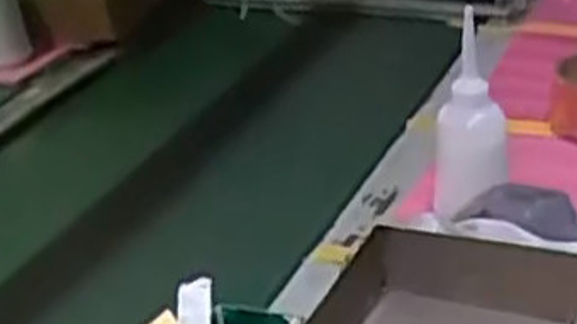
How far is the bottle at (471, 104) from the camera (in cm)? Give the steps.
Edges: (466, 5), (466, 206)
Physical span ~ 16.5 cm
Span in pixels = 206 - 5 = 201 px
Focal length ~ 1110 px
Distance from the camera = focal length * physical span / span in pixels = 1110 * 16.5 / 201 = 91.1 cm
